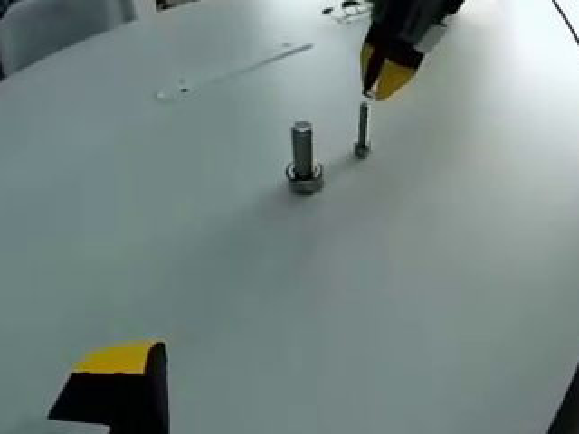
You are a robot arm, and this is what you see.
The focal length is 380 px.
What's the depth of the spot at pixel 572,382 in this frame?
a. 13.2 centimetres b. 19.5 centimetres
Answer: b.
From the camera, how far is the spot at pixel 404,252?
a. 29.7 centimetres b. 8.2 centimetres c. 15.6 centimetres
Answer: a.
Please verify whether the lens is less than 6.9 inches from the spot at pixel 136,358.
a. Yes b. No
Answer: a.
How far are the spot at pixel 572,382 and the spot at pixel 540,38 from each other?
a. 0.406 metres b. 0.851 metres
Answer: b.
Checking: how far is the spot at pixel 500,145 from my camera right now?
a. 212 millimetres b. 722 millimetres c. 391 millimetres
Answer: c.
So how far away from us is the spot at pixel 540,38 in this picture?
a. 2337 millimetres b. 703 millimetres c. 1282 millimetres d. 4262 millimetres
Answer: b.
